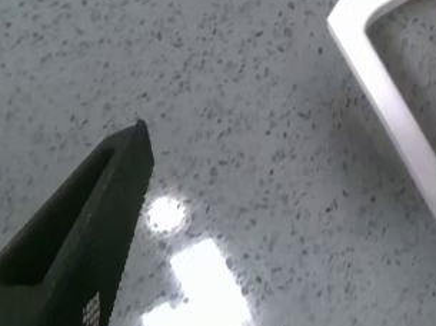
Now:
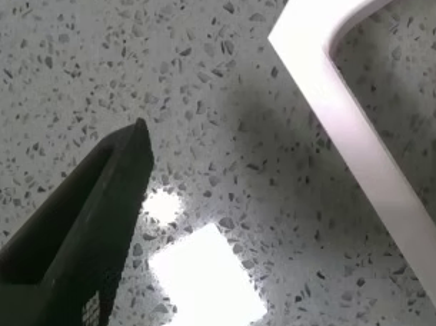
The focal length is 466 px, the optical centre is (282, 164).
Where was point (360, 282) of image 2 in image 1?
[373, 199]
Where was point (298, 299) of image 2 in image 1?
[328, 210]
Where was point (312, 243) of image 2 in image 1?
[340, 170]
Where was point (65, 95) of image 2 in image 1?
[169, 59]
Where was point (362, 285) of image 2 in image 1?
[374, 201]
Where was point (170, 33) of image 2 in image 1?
[248, 20]
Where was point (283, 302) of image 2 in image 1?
[317, 212]
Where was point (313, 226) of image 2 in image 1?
[342, 158]
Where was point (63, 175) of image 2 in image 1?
[163, 116]
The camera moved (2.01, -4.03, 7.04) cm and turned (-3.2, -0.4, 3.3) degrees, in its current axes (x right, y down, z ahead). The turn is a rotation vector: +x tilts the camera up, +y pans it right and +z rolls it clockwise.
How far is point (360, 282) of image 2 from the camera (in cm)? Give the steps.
Same point in image 1: (373, 199)
Lens distortion: small
Without the rotation = (373, 199) rotated by (3.2, 0.4, -3.3) degrees = (377, 168)
Disparity in y = 168 - 282 = -114 px
Pixels from centre = 168 - 164 = 4 px
Depth = (focal length * move down - pixels from centre * move ahead) / disparity = (466 * (-4.03) - 4 * 7.04) / (-114) = (-1877.98 - 28.16) / (-114) = -1906.14 / (-114) = 16.7 cm
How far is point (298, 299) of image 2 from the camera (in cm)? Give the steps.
Same point in image 1: (328, 210)
Lens distortion: small
Without the rotation = (328, 210) rotated by (3.2, 0.4, -3.3) degrees = (333, 181)
Disparity in y = 181 - 299 = -118 px
Pixels from centre = 181 - 164 = 17 px
Depth = (focal length * move down - pixels from centre * move ahead) / disparity = (466 * (-4.03) - 17 * 7.04) / (-118) = (-1877.98 - 119.68) / (-118) = -1997.66 / (-118) = 16.9 cm
